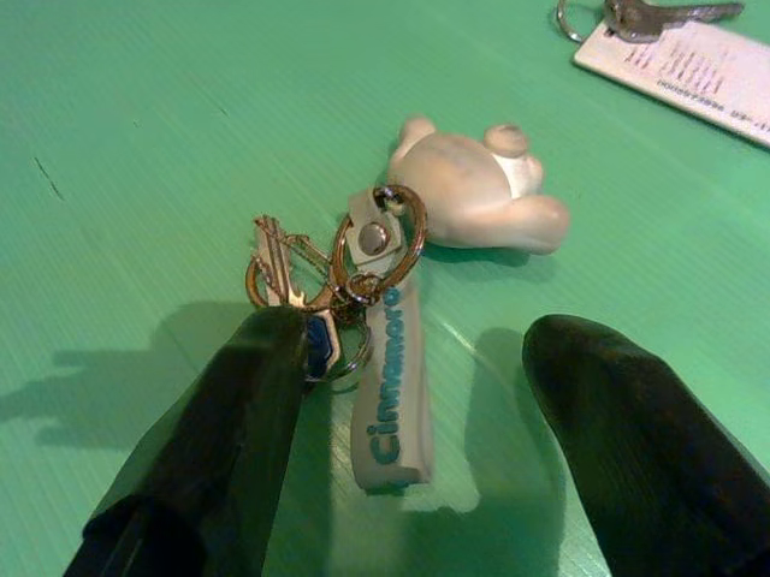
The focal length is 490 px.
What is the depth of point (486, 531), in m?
0.102
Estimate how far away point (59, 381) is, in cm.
11.7
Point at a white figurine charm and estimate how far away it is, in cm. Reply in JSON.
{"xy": [475, 194], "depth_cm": 11.7}
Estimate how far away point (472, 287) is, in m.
0.128
